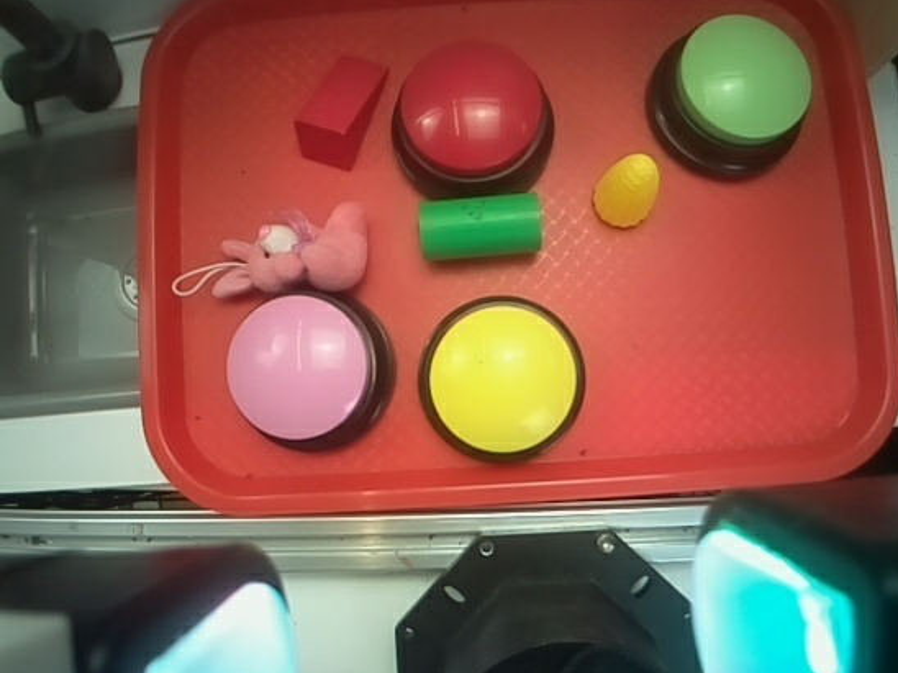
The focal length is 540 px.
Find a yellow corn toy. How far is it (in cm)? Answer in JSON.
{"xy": [628, 189], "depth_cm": 26.5}
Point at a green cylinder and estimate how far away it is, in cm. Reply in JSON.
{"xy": [479, 228], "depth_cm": 26.5}
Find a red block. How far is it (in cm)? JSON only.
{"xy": [341, 110], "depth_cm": 27.2}
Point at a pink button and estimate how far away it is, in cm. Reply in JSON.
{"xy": [302, 365], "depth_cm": 25.4}
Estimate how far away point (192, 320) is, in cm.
28.3
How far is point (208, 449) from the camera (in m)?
0.280
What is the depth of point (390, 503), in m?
0.274
